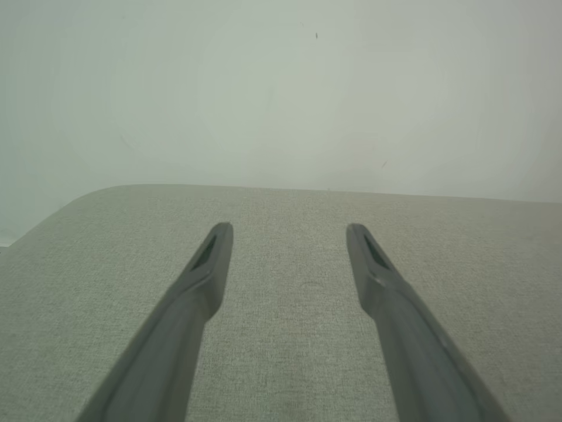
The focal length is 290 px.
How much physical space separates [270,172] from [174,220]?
324mm

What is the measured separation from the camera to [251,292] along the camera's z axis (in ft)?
0.854

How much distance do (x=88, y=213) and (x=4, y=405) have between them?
0.275m

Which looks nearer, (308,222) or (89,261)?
(89,261)

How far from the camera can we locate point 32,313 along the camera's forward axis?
9.25 inches

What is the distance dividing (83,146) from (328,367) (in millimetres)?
686

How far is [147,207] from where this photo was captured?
1.346 ft

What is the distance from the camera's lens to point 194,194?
1.491 feet

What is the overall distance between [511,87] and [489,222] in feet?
1.233

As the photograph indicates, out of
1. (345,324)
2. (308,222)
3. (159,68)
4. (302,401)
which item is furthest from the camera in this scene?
(159,68)

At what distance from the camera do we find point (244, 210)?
1.315ft

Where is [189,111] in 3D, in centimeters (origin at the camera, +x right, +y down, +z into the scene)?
(-19.0, -20.8, 59.6)

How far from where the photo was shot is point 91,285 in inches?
10.44

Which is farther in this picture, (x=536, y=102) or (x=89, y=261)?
(x=536, y=102)

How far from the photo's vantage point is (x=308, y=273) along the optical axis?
28.4 cm

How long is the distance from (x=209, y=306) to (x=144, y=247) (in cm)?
26.8

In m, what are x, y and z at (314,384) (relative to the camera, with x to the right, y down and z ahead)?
(0.024, 0.122, 0.193)

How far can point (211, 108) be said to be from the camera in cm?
59.5

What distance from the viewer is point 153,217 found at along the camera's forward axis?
382mm

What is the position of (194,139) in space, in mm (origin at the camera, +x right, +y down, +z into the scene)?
(-189, -157, 622)

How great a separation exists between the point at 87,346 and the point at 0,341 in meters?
0.076

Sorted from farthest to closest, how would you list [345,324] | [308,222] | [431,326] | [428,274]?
[308,222], [428,274], [345,324], [431,326]

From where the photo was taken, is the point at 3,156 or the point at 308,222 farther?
the point at 3,156
